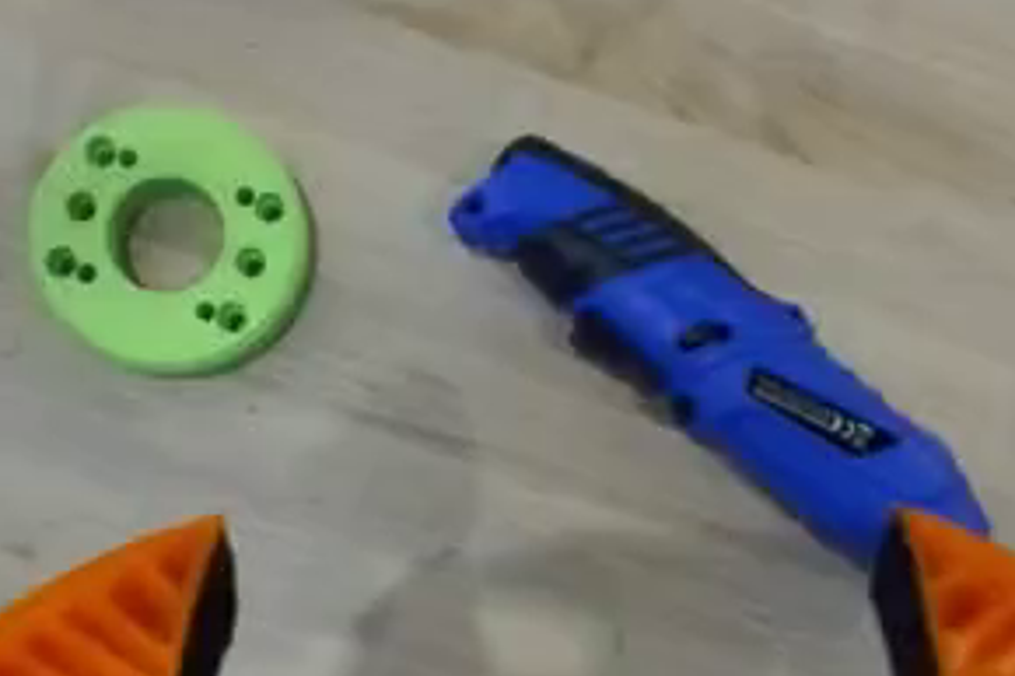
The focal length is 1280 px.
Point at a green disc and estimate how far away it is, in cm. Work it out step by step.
Location: (155, 152)
Edge pixels: (33, 241), (309, 241)
Size in the image = 309 - 33 = 276 px
True size ~ 8.8 cm
Depth = focal length * true size / size in the image = 1280 * 8.8 / 276 = 40.8 cm
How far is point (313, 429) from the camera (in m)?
0.43
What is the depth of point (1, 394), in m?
0.43
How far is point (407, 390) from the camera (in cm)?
43.7
